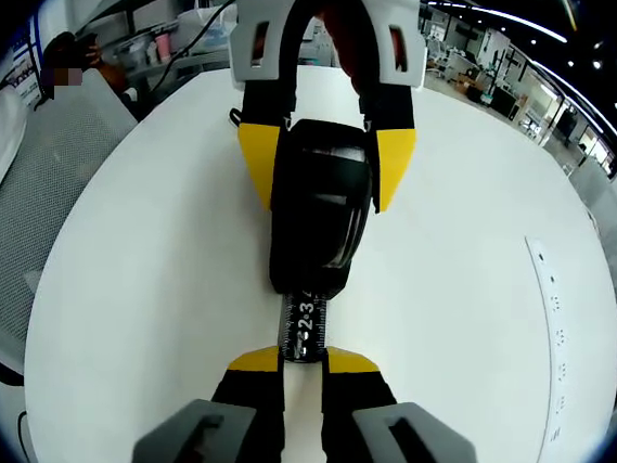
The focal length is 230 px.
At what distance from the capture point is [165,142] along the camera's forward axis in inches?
9.45

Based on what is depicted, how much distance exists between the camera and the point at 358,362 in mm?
84

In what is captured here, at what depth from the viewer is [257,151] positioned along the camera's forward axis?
10.8 centimetres

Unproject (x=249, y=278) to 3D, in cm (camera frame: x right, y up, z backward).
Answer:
(-4.0, -3.1, -14.9)

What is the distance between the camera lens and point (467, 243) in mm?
178

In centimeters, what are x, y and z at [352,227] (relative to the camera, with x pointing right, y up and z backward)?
(1.9, 0.2, -9.9)

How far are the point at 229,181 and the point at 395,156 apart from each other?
0.491 feet

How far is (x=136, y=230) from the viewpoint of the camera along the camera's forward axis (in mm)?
164

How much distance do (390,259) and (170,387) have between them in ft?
0.590

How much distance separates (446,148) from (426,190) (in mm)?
122

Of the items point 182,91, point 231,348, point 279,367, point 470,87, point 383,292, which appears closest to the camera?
point 279,367

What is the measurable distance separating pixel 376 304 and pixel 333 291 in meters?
0.042

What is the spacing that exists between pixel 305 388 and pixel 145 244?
16.4cm

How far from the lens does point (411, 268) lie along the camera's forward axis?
0.161 meters

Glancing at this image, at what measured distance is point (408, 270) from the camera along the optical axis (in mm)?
160

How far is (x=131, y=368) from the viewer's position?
4.01 inches

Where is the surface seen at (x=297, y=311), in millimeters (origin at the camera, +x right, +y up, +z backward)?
(-6, -44, -122)

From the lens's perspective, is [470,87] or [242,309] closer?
[242,309]

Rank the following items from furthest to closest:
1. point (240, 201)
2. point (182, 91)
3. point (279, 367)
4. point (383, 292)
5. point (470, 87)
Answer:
1. point (470, 87)
2. point (182, 91)
3. point (240, 201)
4. point (383, 292)
5. point (279, 367)

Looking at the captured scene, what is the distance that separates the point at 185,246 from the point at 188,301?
0.148 feet

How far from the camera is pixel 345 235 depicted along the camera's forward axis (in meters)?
0.100

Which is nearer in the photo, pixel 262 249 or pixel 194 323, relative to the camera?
pixel 194 323

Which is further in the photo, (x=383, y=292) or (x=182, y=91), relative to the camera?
(x=182, y=91)
